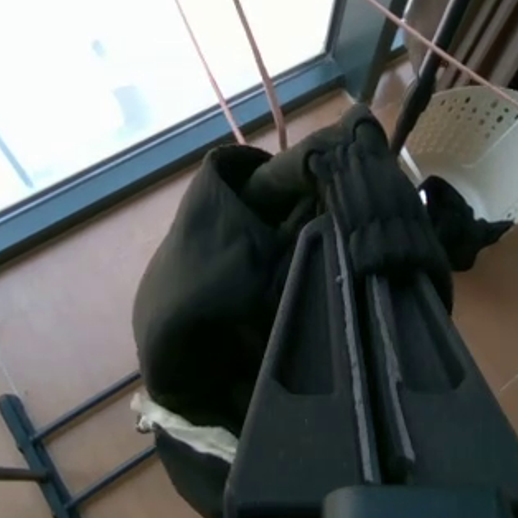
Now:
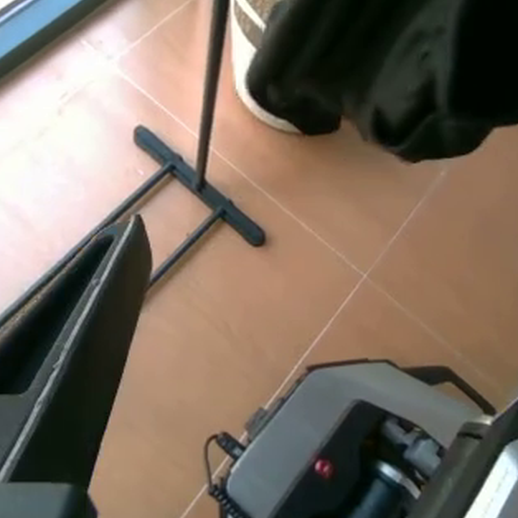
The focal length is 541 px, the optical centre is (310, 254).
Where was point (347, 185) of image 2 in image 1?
[469, 321]
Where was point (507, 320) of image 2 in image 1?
out of view
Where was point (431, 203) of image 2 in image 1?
out of view
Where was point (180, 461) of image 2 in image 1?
out of view
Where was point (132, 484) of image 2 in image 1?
out of view
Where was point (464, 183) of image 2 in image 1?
out of view
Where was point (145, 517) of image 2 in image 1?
out of view
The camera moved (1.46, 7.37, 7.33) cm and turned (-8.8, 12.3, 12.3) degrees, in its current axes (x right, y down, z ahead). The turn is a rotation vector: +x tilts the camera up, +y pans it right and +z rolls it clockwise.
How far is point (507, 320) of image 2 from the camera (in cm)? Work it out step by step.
Same point in image 1: out of view, so can't triangulate
Estimated depth: about 137.2 cm
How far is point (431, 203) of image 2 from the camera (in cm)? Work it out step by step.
Same point in image 1: out of view, so can't triangulate
Estimated depth: about 143.0 cm
